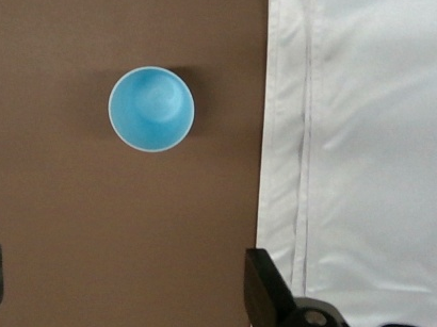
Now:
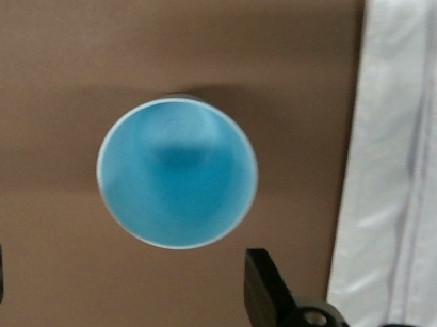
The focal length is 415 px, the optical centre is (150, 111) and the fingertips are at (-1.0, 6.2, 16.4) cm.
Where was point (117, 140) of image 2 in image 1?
[119, 95]
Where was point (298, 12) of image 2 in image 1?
[228, 19]
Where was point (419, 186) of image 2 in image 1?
[308, 127]
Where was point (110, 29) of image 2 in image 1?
[115, 33]
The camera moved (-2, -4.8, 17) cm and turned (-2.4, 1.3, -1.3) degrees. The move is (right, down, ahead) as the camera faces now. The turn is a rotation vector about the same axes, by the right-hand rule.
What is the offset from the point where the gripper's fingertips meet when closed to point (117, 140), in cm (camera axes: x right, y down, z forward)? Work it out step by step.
In image 1: (119, 95)
Lens distortion: small
Without the rotation = (119, 95) rotated by (2.4, -1.3, 1.3) degrees = (110, 77)
Disparity in y = 77 - 140 = -63 px
Pixels from centre = 77 - 111 = -34 px
Depth = (focal length * move down - pixels from centre * move ahead) / disparity = (415 * (-4.8) - (-34) * 17) / (-63) = (-1992 - (-578)) / (-63) = -1414 / (-63) = 22.4 cm
Right of the camera = (x - centre x) * depth / focal length = (117 - 150) * 22.4 / 415 = -1.8 cm
Down from the camera = (y - centre y) * depth / focal length = (140 - 111) * 22.4 / 415 = 1.6 cm
Offset = (right, down, depth) - fingertips = (-1.8, 1.6, 22.4) - (-1.0, 6.2, 16.4) = (-0.8, -4.6, 6.0) cm
Would closing now pinch that exact spot? no
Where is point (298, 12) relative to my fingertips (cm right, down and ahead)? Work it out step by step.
In image 1: (228, 19)
Lens distortion: small
Without the rotation = (228, 19) rotated by (2.4, -1.3, 1.3) degrees = (221, 3)
Disparity in x = 221 - 298 = -77 px
Pixels from centre = 221 - 150 = 71 px
Depth = (focal length * move right - pixels from centre * move ahead) / disparity = (415 * (-2) - 71 * 17) / (-77) = (-830 - 1207) / (-77) = -2037 / (-77) = 26.5 cm
Right of the camera ≈ 9.6 cm
Down from the camera ≈ -6.4 cm
Offset = (right, down, depth) - fingertips = (9.6, -6.4, 26.5) - (-1.0, 6.2, 16.4) = (10.6, -12.6, 10.1) cm
Would closing now pinch that exact spot? no
